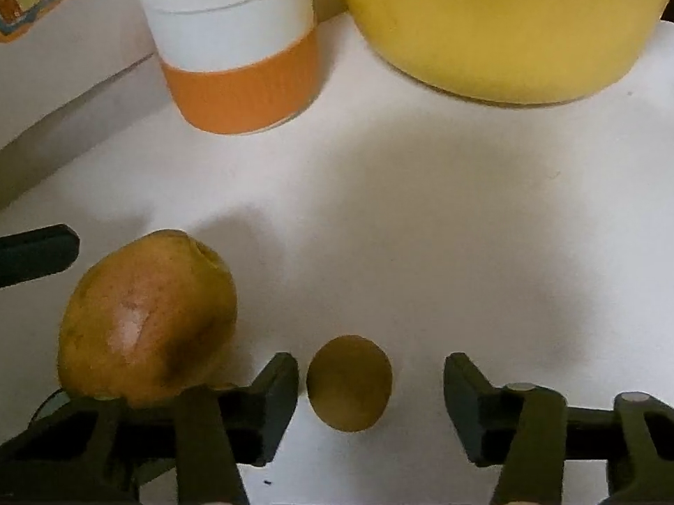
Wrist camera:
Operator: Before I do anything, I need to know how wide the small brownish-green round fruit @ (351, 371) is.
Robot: 2.6 centimeters.
